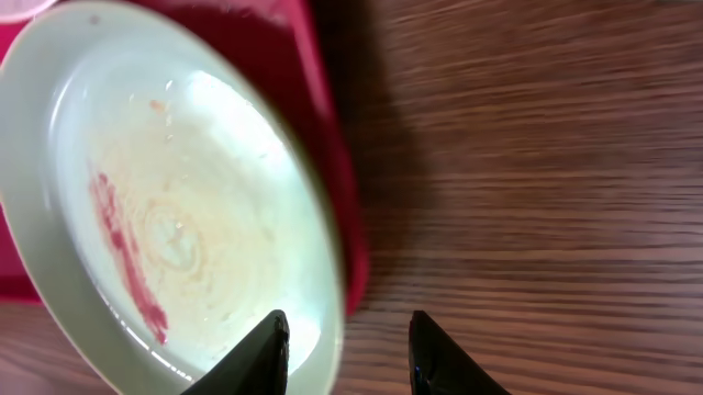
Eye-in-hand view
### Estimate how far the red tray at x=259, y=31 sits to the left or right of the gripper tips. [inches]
1.0 in to the left.

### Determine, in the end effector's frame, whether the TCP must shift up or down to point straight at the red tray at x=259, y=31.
Up.

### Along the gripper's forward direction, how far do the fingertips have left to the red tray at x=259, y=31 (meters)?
0.042 m.

